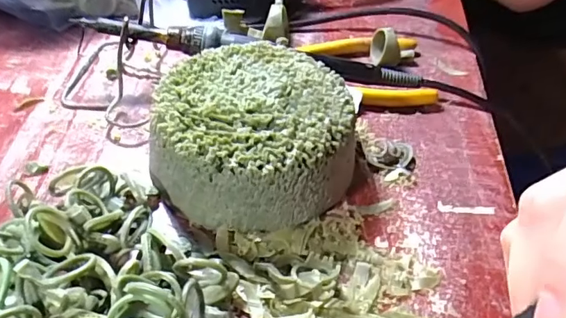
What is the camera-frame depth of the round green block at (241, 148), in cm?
24.9
